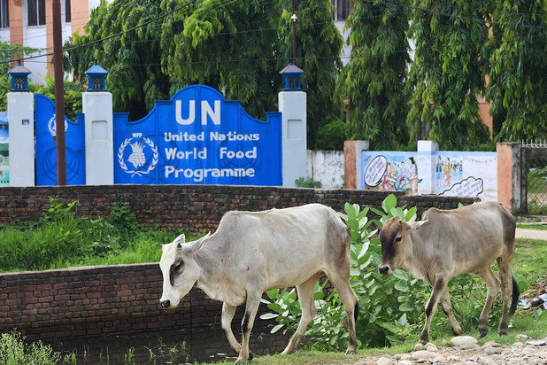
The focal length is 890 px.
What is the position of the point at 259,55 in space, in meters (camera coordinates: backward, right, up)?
(-29.62, -0.46, 4.22)

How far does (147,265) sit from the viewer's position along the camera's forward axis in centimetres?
1350

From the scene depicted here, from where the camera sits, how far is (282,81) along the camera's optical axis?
3000 centimetres

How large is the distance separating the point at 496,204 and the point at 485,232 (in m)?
0.71

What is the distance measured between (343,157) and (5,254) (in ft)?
39.2

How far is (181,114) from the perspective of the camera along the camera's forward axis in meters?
23.8

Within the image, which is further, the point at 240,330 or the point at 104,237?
the point at 104,237

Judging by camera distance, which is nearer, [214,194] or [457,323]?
[457,323]

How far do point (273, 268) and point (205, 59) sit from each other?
20468 mm

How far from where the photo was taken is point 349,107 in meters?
30.7

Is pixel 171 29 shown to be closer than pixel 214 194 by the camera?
No

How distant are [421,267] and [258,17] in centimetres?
2201

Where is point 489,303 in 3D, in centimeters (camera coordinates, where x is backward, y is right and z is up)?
(-1003, 244, -136)

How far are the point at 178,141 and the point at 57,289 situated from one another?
11.2 meters

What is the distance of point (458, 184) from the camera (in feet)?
74.7

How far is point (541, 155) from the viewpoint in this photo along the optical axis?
68.7ft

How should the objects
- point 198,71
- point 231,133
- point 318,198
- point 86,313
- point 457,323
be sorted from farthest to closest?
point 198,71, point 231,133, point 318,198, point 86,313, point 457,323

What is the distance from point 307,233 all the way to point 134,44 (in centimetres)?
2182

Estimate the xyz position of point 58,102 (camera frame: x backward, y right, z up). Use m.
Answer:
(-21.54, -5.20, 1.94)

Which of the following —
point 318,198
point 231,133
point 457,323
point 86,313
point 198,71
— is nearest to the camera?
point 457,323

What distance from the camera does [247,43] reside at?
29.6 m

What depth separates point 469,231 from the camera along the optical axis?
31.5ft

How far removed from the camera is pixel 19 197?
60.3 ft
